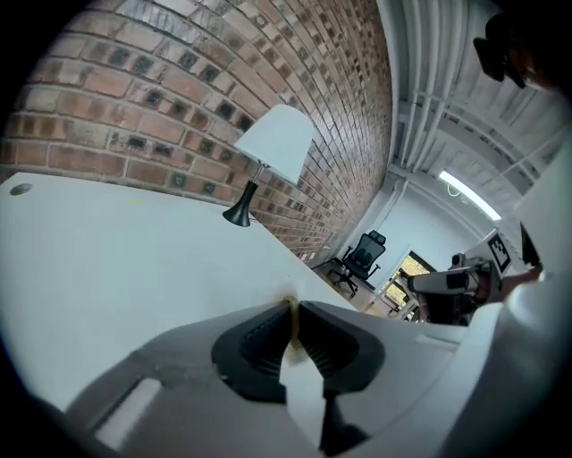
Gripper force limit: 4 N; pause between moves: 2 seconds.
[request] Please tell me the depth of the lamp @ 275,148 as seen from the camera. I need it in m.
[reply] 0.286 m
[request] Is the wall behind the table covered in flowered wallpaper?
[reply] No, it's brick.
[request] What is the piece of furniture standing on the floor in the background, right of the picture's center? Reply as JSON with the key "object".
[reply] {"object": "office chair"}
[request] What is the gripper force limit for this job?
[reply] The gripper force limit is 4 N.
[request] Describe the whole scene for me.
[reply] A gripper with black fingers reaches over a white tabletop beside a brick wall. A lamp with a white shade and a dark base stands near the table's edge. Farther back are a black office chair, a lit ceiling light and some dark equipment on the right.
